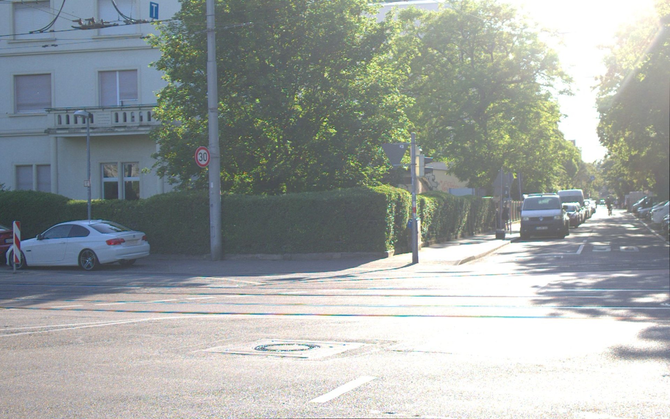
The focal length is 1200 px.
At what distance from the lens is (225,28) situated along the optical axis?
123 ft

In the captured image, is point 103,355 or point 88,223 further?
point 88,223

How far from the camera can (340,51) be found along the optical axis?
39.3m

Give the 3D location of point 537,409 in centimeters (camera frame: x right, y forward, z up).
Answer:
(145, 846, -144)

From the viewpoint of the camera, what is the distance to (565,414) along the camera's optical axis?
27.3ft

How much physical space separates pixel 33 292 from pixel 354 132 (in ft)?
60.8

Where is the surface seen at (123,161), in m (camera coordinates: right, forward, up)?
(-9.96, 56.96, 2.09)

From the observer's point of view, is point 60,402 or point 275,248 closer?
point 60,402

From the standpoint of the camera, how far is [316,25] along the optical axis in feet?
129

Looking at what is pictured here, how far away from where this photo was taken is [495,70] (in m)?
69.4

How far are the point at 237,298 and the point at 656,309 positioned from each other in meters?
6.97

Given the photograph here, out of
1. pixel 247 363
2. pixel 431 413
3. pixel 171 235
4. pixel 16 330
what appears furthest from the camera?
pixel 171 235

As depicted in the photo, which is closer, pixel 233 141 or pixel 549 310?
pixel 549 310

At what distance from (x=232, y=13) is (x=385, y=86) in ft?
18.5

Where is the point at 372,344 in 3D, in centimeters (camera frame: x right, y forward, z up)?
(41, 1259, -146)

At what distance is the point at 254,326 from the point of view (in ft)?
48.3

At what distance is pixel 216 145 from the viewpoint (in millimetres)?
39348

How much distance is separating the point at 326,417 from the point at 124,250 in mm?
25606

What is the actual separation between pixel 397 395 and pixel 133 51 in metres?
49.5

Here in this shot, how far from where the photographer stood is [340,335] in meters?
13.5

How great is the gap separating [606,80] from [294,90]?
31.2 m

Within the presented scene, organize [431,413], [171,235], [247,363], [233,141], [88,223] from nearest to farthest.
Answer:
[431,413], [247,363], [88,223], [171,235], [233,141]

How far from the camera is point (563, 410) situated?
8472 millimetres
